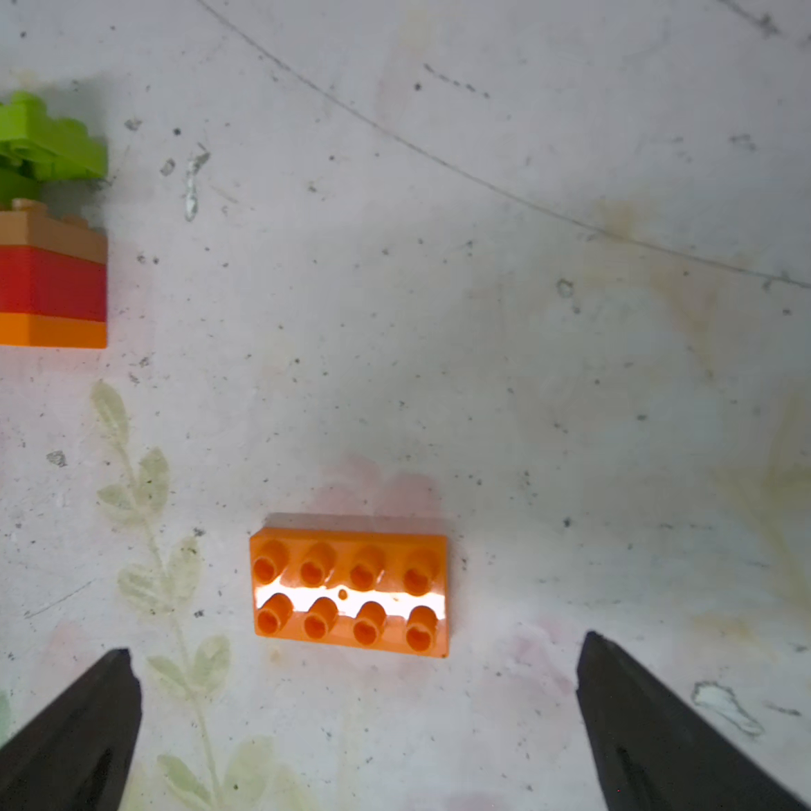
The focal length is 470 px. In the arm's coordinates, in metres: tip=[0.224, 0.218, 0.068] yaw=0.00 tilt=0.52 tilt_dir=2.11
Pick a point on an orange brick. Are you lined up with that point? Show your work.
Orange brick: at (341, 589)
Going straight down, the gripper lands at: (400, 588)
Gap right in the image ≈ -0.019 m
Gap up in the image ≈ -0.004 m
Image right, in the arm's axes = (cos(yaw), sin(yaw)) = (cos(0.00), sin(0.00)) = (1.000, 0.000)
Image up, in the arm's axes = (-sin(yaw), cos(yaw)) = (0.000, 1.000)
Move = gap right · image right + gap up · image up = -0.019 · (1.000, 0.000) + (-0.004) · (0.000, 1.000) = (-0.019, -0.004) m
Target = tip + move = (0.224, 0.218) + (-0.019, -0.004) = (0.205, 0.214) m
Distance to move = √((-0.019)² + (-0.004)²) = 0.019 m
Lined up (within 0.02 m)? 0.019 < 0.02, so yes
